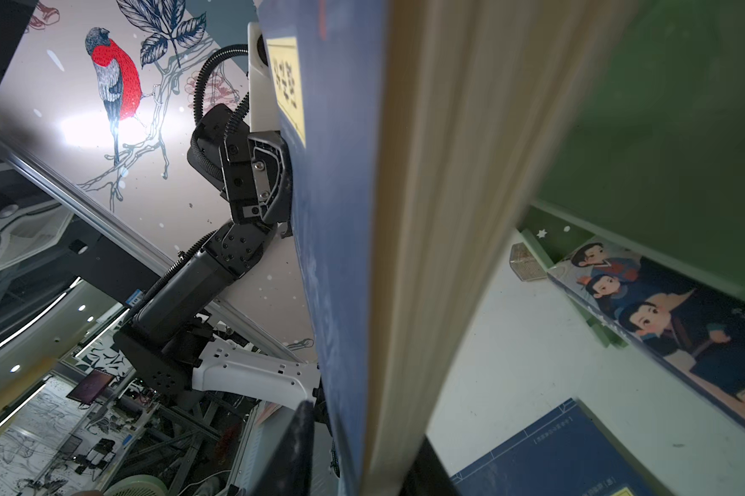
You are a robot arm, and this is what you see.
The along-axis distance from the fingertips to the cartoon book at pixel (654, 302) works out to 10.6 centimetres.
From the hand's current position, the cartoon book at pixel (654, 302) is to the right.
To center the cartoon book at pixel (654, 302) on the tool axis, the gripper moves 22.4 centimetres right and 3.9 centimetres down.
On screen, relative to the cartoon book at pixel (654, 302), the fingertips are lower.
